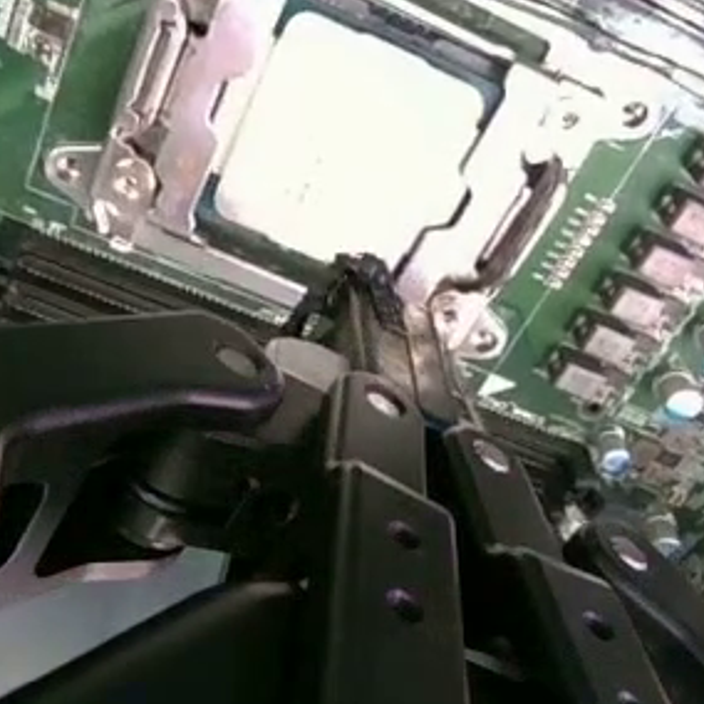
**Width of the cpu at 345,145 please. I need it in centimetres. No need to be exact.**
4

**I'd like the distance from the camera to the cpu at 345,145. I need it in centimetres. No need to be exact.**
18

